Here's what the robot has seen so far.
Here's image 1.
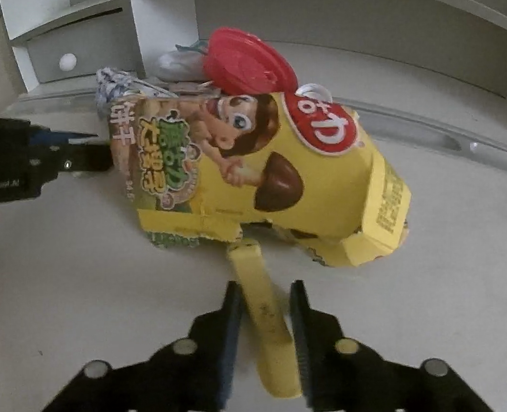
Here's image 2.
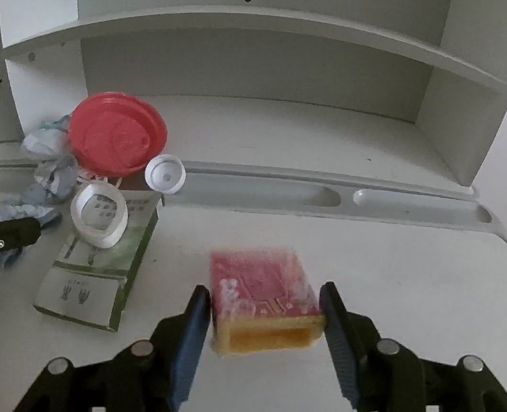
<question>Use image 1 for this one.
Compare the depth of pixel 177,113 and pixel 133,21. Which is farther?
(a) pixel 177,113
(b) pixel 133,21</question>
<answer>(b)</answer>
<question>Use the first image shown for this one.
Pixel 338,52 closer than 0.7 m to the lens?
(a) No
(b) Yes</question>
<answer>(b)</answer>
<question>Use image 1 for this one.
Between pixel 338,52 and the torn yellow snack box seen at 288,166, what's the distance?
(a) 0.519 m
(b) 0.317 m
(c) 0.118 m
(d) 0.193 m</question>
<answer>(b)</answer>
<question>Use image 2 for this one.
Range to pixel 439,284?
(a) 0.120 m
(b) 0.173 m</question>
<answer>(b)</answer>
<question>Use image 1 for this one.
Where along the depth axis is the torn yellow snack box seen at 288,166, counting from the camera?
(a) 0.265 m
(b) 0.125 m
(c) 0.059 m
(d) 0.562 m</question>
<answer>(b)</answer>
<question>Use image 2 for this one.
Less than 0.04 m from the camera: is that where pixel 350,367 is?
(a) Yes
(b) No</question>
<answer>(b)</answer>
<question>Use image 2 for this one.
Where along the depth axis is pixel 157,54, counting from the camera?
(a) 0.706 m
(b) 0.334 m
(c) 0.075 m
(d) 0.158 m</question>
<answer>(b)</answer>
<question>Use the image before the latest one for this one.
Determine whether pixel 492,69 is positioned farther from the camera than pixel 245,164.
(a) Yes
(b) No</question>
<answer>(a)</answer>
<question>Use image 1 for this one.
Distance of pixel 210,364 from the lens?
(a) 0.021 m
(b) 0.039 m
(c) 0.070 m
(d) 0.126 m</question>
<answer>(c)</answer>
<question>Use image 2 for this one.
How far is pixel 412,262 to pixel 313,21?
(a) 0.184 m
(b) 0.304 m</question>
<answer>(a)</answer>
